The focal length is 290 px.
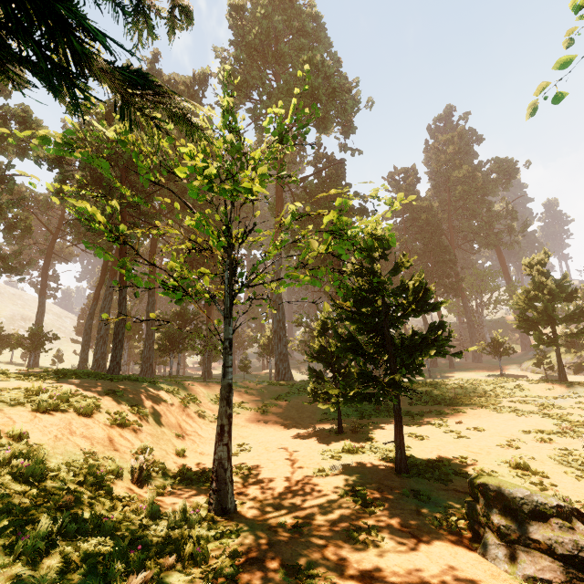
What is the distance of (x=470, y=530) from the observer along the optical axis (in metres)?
6.55

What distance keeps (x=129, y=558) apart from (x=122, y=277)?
59.4ft

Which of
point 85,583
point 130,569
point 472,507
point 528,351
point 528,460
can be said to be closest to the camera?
point 85,583

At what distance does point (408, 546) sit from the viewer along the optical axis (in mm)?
5980

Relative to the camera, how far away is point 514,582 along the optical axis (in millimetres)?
4961

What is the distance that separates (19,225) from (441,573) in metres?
39.0

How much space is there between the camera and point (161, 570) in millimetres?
4941

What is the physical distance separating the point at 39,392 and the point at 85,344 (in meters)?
23.6

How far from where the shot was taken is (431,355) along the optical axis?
31.0 ft

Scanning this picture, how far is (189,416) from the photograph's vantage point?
15.4 metres

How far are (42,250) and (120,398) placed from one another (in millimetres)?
37711

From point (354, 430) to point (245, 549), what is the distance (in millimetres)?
10103

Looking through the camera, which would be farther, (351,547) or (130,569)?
(351,547)

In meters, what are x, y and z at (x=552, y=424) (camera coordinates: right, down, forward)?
(13.24, 6.75, 14.84)

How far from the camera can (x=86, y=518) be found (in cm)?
588

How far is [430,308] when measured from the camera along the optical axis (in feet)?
33.6

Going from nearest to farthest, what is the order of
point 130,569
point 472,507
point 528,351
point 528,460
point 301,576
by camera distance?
1. point 130,569
2. point 301,576
3. point 472,507
4. point 528,460
5. point 528,351

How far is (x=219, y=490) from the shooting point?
7.45m

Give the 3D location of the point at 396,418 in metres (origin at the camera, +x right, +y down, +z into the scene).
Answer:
(3.62, 4.38, 10.12)

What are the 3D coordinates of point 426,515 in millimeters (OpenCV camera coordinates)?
(3344, 5542, 7254)

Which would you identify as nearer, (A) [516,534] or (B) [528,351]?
(A) [516,534]

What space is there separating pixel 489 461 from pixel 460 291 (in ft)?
148

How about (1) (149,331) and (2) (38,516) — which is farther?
(1) (149,331)
